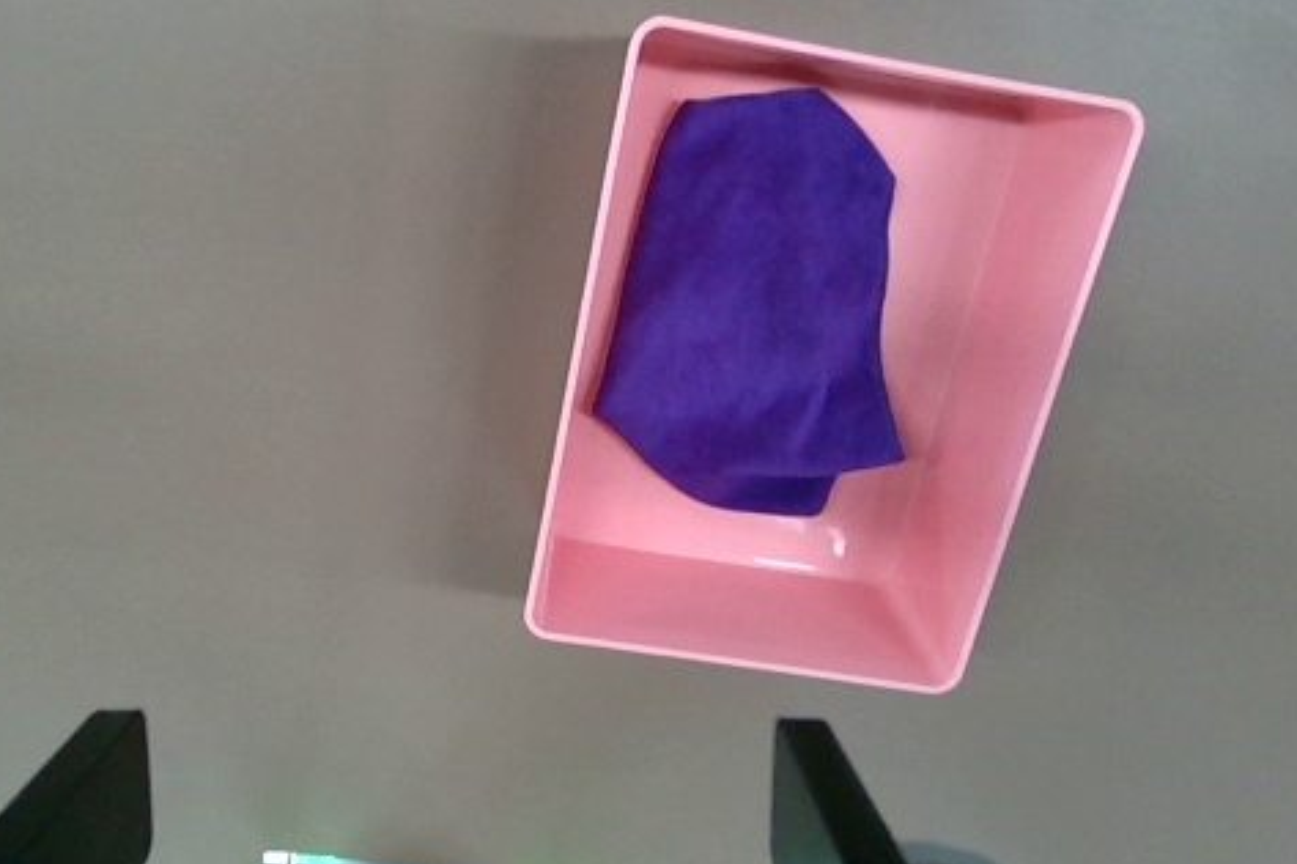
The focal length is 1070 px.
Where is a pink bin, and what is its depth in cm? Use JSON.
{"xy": [859, 593], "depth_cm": 65.3}
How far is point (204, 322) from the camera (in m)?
0.612
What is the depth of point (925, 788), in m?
0.710
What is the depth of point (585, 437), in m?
0.635
